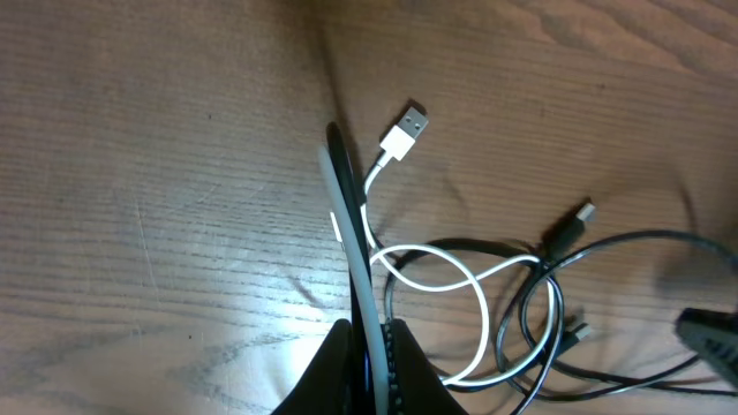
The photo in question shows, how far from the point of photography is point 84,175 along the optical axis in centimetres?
17.8

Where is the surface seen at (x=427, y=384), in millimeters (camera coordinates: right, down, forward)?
(9, 30, 63)

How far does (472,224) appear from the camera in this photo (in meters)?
0.225

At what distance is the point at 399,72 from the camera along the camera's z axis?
0.624 ft

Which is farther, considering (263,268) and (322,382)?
(263,268)

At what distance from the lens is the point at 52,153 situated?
17.2 centimetres

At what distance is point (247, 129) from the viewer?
0.185 metres

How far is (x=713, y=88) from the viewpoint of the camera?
0.743ft

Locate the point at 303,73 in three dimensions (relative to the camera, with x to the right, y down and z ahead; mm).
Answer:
(-33, -66, 182)

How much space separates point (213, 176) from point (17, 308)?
0.123 meters

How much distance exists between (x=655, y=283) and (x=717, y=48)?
15.6 cm

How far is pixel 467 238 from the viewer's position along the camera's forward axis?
0.746ft

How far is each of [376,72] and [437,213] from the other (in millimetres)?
86

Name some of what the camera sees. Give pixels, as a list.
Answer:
- white cable (397,143)

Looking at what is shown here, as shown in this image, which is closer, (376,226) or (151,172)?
(151,172)

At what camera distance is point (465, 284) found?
0.767 ft

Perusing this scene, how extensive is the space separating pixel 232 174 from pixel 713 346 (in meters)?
0.312

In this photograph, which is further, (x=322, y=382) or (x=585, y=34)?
(x=585, y=34)
